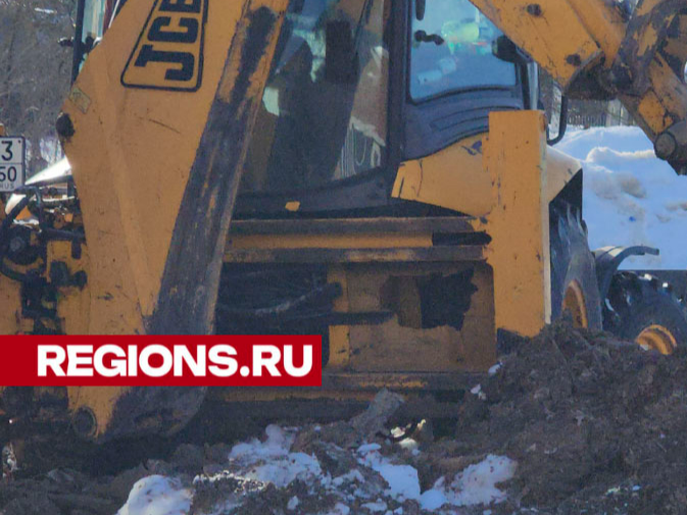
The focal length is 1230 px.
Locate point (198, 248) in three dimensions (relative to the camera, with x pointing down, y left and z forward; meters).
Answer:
(-0.04, 0.57, 4.86)

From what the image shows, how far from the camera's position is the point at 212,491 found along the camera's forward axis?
12.9 feet

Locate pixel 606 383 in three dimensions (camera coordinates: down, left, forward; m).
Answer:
(0.47, -0.98, 4.58)

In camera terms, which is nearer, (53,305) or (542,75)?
(53,305)

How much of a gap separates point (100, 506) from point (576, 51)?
95.8 inches

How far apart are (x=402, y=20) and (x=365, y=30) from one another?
0.54 feet

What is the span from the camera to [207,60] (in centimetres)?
484

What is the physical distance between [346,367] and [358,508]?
152cm

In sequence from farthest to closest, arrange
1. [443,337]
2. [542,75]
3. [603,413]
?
1. [542,75]
2. [443,337]
3. [603,413]

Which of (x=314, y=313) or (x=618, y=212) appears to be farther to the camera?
(x=618, y=212)

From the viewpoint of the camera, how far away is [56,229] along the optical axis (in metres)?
5.15

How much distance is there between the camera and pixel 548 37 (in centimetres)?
430

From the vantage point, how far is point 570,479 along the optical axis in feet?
13.6

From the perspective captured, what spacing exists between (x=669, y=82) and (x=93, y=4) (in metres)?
3.11

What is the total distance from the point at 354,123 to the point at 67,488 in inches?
75.9

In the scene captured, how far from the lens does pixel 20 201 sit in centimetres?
539

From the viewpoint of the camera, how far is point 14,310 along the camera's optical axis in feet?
17.1

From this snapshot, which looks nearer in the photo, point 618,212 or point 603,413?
point 603,413

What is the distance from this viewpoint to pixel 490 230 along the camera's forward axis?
500 cm

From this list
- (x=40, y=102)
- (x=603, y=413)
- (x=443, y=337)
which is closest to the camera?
(x=603, y=413)

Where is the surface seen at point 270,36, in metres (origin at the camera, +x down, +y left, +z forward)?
(-0.88, 0.29, 4.85)

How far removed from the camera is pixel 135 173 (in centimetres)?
491

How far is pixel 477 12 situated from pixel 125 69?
1682 mm
